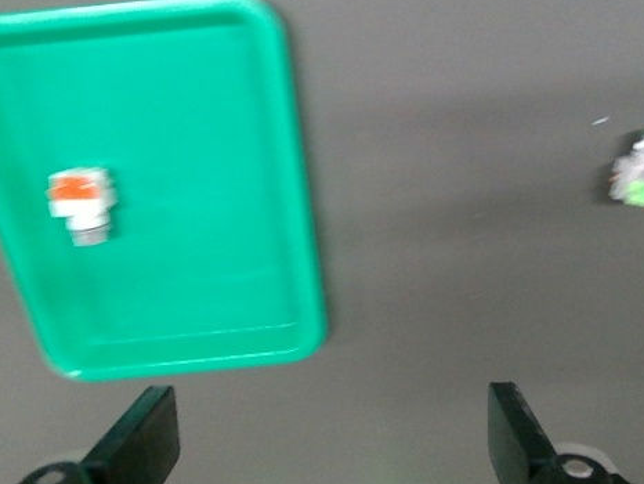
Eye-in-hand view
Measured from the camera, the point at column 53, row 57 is 44 cm away.
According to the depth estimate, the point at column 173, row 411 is 16 cm from the camera.
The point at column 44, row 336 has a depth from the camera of 52 cm.
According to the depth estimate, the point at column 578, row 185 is 47 cm from the camera.
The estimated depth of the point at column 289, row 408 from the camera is 59 cm.
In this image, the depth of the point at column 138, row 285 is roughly 53 cm.
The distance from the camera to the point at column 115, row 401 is 59 cm.
